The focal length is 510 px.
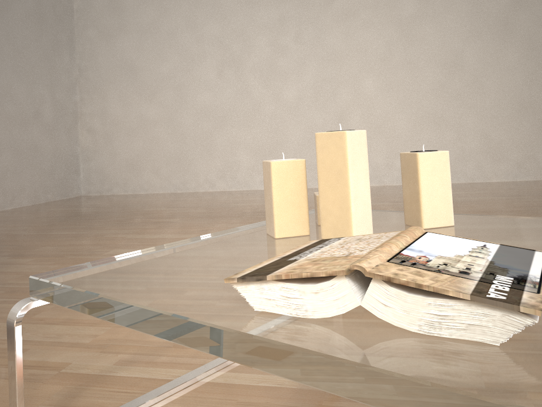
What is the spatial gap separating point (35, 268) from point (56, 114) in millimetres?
3205

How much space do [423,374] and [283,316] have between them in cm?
17

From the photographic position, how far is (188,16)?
4668mm

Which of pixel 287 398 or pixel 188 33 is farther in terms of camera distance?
pixel 188 33

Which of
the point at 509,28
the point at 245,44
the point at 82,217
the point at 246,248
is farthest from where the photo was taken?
the point at 245,44

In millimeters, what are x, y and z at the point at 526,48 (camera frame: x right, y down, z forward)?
(2043, -1228, 3954)

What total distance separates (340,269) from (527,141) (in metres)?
4.12

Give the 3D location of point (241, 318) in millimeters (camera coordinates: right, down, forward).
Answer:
(-29, 110, 528)

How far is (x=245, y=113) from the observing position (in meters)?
4.64

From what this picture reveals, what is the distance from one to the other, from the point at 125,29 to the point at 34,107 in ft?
3.72

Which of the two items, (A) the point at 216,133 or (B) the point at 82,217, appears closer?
(B) the point at 82,217

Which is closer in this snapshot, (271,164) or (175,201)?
(271,164)

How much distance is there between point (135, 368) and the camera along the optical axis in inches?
41.7

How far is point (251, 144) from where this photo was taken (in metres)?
4.67

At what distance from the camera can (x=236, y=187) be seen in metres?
4.75

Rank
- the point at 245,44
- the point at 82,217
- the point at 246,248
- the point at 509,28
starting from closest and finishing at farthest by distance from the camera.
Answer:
the point at 246,248 → the point at 82,217 → the point at 509,28 → the point at 245,44

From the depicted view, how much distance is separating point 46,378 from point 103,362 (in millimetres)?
106

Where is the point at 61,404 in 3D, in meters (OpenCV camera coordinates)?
(-0.35, 0.33, 0.94)

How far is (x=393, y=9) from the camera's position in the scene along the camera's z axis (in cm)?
417

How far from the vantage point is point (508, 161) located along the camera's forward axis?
4.11 meters

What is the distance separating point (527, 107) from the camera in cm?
402

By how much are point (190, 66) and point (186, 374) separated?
4.10 metres

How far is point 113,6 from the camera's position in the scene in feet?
16.0
